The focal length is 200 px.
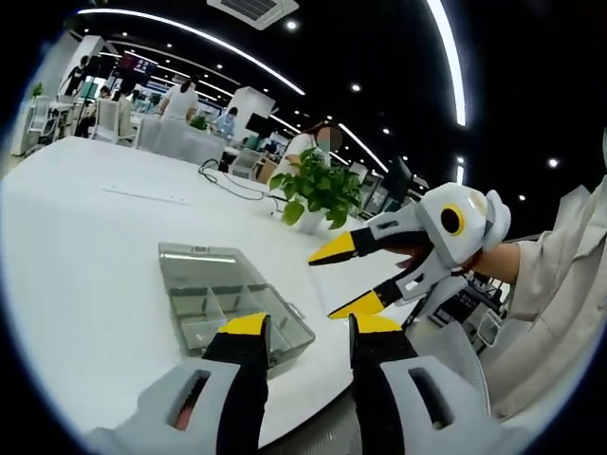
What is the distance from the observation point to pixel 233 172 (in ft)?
9.701

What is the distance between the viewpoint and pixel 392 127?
4175mm

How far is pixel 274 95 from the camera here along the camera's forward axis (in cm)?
502.7

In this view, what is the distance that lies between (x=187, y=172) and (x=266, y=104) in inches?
215.70

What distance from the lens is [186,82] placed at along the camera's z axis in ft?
5.011

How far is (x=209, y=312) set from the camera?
0.223 meters

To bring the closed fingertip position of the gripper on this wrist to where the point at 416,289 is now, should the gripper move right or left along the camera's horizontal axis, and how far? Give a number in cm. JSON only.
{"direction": "right", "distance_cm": 10.0}

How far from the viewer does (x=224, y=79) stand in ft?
14.792

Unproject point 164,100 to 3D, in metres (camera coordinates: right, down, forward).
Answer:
(-1.674, -1.474, 1.516)

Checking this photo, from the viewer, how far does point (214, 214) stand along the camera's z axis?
0.544 meters

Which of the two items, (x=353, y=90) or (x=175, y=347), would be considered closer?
(x=175, y=347)

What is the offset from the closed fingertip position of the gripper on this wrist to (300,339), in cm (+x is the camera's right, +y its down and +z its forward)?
(-1.5, 9.5, 12.5)

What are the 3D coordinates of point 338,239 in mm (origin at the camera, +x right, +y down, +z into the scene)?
(28, 12, 190)

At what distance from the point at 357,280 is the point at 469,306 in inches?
98.73

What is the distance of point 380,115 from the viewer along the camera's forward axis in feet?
12.877

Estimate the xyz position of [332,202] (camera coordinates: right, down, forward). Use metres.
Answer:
(0.088, -0.089, 0.726)

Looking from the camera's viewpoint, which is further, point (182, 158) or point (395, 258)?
point (395, 258)

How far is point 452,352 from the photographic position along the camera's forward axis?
176 millimetres

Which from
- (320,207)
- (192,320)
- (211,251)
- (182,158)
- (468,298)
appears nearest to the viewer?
(192,320)

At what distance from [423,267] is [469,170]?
16.985 feet

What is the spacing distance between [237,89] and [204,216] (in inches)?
247.33

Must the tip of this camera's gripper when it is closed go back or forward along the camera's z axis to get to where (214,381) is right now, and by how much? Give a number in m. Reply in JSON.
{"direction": "back", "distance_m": 0.069}

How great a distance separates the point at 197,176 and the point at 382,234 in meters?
0.867

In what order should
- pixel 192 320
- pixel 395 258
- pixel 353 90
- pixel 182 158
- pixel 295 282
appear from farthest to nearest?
1. pixel 353 90
2. pixel 395 258
3. pixel 182 158
4. pixel 295 282
5. pixel 192 320

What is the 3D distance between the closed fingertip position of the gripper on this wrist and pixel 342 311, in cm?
5.6

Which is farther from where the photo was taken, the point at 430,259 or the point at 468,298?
the point at 468,298

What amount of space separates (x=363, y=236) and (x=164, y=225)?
0.407 meters
